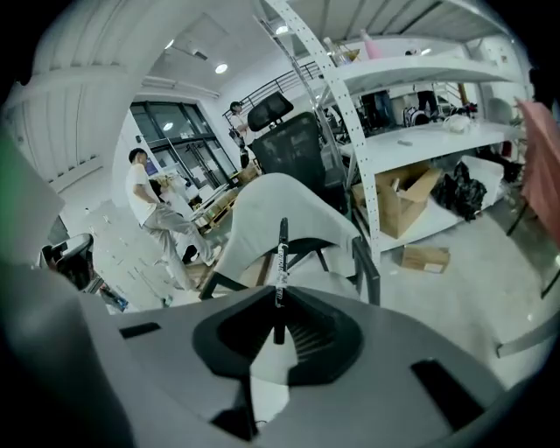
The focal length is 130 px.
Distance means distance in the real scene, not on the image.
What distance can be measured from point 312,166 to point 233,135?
2.182 metres

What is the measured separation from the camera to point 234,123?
2020 mm

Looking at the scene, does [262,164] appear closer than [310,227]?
No

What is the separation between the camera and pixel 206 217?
2045 millimetres

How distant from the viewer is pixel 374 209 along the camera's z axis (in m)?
0.511

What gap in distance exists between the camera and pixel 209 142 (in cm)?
457.9

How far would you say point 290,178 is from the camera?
39.2 cm

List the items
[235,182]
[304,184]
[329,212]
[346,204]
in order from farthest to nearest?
[235,182], [304,184], [346,204], [329,212]

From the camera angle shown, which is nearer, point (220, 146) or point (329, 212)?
point (329, 212)

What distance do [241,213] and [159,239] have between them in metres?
1.340

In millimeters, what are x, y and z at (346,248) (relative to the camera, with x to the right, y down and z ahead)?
(174, 70, 314)

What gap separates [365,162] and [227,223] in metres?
2.036

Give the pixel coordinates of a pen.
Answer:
(281, 254)

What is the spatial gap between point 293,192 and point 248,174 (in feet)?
16.934

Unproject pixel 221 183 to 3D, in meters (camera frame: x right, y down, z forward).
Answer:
(-2.205, -1.484, 4.695)

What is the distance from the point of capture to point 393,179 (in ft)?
1.923

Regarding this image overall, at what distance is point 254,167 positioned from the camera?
17.719ft

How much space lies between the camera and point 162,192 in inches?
85.10
